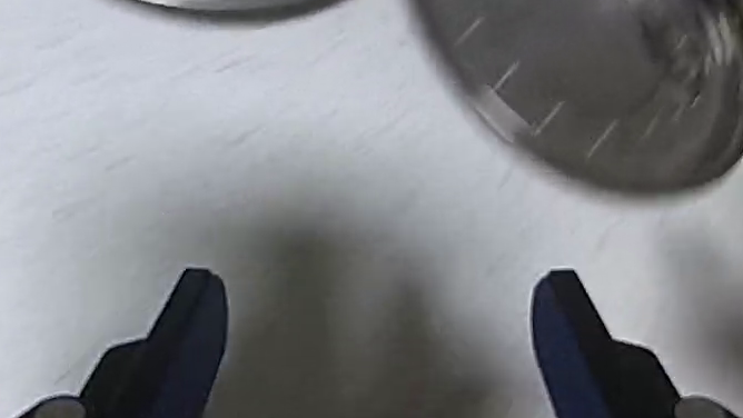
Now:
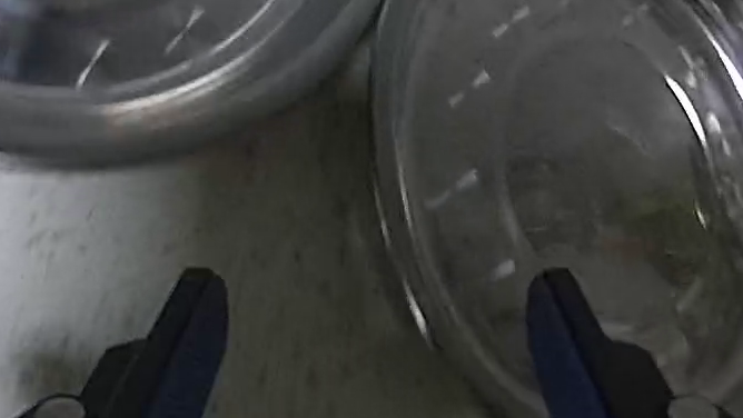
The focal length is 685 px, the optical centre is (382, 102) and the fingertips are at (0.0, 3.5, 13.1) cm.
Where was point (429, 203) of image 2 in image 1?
[456, 42]
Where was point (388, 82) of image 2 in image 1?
out of view
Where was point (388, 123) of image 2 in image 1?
out of view
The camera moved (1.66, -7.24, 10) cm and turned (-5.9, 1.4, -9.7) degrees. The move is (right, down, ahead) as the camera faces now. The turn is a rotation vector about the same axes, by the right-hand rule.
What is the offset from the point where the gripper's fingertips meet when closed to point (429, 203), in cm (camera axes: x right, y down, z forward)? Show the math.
Same point in image 1: (456, 42)
Lens distortion: small
Corrected for the turn = (456, 42) rotated by (5.9, -1.4, 9.7) degrees = (455, -17)
Disparity in y = -17 - 203 = -220 px
Pixels from centre = -17 - 102 = -119 px
Depth = (focal length * move down - pixels from centre * move ahead) / disparity = (685 * (-7.24) - (-119) * 10) / (-220) = (-4959.4 - (-1190)) / (-220) = -3769.4 / (-220) = 17.1 cm
Right of the camera = (x - centre x) * depth / focal length = (429 - 382) * 17.1 / 685 = 1.2 cm
Down from the camera = (y - centre y) * depth / focal length = (203 - 102) * 17.1 / 685 = 2.5 cm
From the fingertips = (right, down, depth) - fingertips = (1.2, 2.5, 17.1) - (0.0, 3.5, 13.1) = (1.2, -1.0, 4.0) cm
Between the fingers? no
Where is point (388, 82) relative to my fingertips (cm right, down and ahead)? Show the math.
Same point in image 1: out of view, so can't triangulate
Depth by eye ≈ 15.0 cm
Right of the camera = (x - centre x) * depth / focal length = (388 - 382) * 15.0 / 685 = 0.1 cm
Down from the camera = (y - centre y) * depth / focal length = (82 - 102) * 15.0 / 685 = -0.4 cm
From the fingertips = (right, down, depth) - fingertips = (0.1, -0.4, 15.0) - (0.0, 3.5, 13.1) = (0.1, -3.9, 1.9) cm
Between the fingers? no
